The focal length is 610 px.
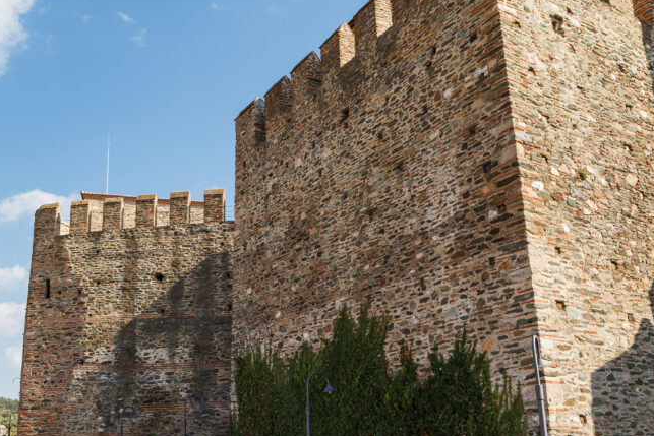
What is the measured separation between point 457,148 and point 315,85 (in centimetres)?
495

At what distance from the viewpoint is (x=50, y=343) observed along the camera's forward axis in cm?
1874

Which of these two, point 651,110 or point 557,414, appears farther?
point 651,110

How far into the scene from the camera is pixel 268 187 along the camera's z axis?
15.0 metres

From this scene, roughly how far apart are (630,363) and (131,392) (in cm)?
1418

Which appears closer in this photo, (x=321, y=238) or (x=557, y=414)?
(x=557, y=414)

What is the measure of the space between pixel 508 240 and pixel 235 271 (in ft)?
27.3

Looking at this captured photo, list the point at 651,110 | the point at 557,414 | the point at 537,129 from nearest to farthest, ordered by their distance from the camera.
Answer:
the point at 557,414, the point at 537,129, the point at 651,110

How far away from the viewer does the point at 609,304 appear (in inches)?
370

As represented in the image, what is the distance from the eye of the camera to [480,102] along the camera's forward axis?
32.7 ft

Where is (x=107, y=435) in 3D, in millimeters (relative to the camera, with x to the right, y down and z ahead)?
(-6731, 6672, 17871)

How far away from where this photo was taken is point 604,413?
8712 millimetres

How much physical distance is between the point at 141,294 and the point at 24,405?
16.3 ft

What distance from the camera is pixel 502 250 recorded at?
8996 mm

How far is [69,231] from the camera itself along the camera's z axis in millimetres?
20206

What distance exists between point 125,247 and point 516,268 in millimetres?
14467

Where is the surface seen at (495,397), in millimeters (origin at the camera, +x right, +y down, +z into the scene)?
(2327, 2508, 8597)

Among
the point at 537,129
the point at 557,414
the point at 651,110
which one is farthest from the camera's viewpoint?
the point at 651,110

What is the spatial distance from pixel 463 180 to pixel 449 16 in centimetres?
301

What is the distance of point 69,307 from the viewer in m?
19.1

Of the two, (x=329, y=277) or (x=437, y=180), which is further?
(x=329, y=277)

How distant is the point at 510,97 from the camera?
9.53m

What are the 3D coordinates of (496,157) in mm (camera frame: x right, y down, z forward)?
(2500, -888, 9469)
